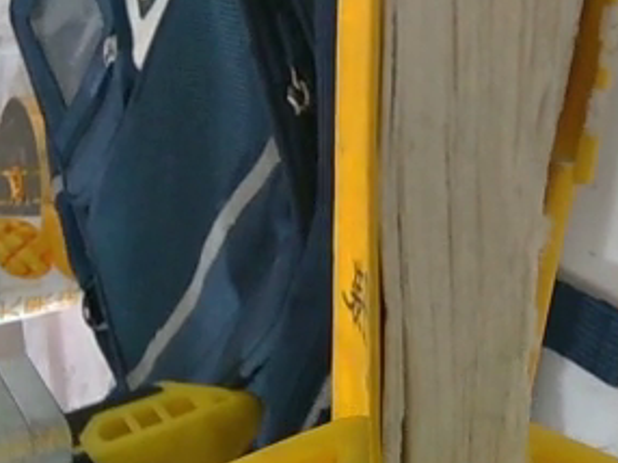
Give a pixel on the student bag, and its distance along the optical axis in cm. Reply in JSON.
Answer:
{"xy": [178, 133], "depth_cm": 34.7}

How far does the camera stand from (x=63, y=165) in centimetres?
52.5

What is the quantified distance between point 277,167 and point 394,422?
0.214 metres

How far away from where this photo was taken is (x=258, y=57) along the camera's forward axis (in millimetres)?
276

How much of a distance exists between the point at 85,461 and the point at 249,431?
5.9 centimetres

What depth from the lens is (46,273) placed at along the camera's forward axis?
648 mm

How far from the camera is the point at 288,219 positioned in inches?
10.57

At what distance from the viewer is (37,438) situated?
23.1cm

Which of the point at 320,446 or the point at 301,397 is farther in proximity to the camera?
the point at 301,397

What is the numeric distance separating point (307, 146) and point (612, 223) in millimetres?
98

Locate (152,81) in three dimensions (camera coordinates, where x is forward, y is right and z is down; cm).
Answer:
(36.1, -6.4, -6.3)

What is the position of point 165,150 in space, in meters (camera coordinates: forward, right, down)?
(0.361, -0.058, -0.034)

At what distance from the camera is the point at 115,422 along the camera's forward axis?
0.304 m

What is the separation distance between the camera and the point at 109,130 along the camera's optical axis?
461mm

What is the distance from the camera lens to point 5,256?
2.070ft

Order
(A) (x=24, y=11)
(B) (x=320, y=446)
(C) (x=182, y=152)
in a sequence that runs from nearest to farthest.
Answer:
1. (B) (x=320, y=446)
2. (C) (x=182, y=152)
3. (A) (x=24, y=11)

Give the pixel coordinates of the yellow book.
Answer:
(491, 3)

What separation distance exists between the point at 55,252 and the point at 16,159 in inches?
6.15
